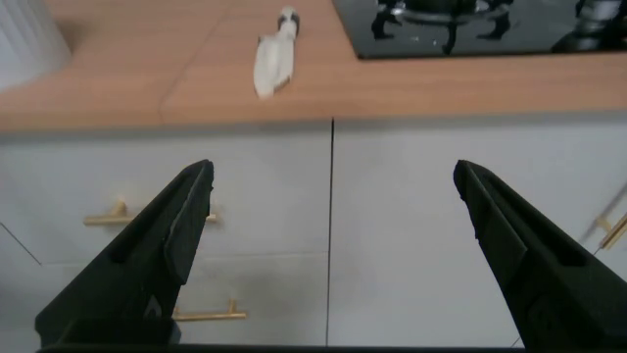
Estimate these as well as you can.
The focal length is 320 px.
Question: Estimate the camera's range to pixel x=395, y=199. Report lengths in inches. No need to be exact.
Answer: 16 in

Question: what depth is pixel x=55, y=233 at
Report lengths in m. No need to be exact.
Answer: 0.43 m

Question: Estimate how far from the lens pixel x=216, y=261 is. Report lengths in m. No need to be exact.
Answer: 0.50 m

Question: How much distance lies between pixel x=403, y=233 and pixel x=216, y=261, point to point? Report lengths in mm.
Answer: 287 mm

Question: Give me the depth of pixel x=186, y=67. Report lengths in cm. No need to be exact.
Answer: 34 cm

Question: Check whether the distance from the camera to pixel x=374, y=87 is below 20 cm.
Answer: no

